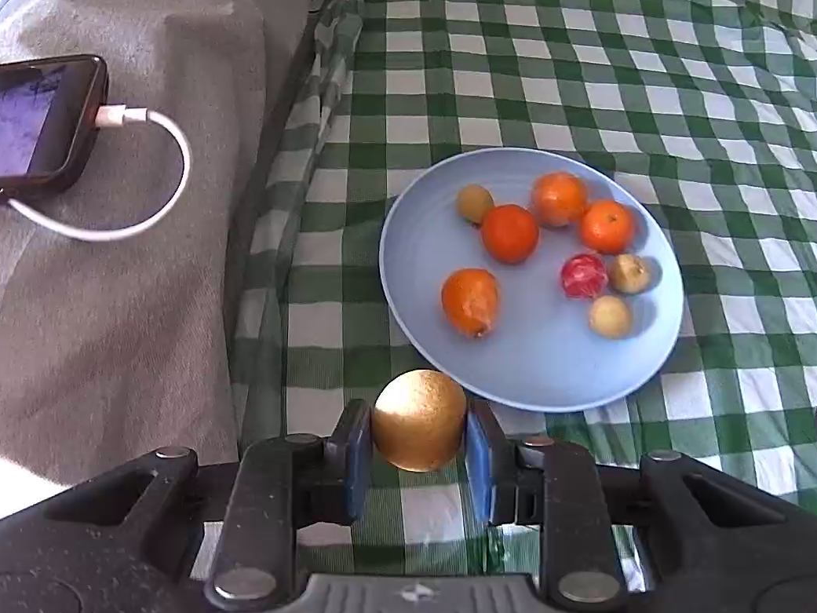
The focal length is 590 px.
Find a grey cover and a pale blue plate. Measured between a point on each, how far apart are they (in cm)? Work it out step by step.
Grey cover: pixel (69, 356), depth ≈ 18.7 cm
Pale blue plate: pixel (540, 359), depth ≈ 33.5 cm
Gap in the image plane ≈ 20.1 cm
Depth gap = 33.5 - 18.7 = 14.8 cm
Distance = √(gap in the image plane² + depth gap²) = √(20.1² + 14.8²) = 25.0 cm
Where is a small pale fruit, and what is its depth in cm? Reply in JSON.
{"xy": [610, 317], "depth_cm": 33.6}
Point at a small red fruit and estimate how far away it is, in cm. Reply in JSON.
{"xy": [584, 275], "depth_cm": 34.4}
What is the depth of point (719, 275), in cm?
38.3
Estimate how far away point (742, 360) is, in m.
0.347
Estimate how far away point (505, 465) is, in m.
0.102
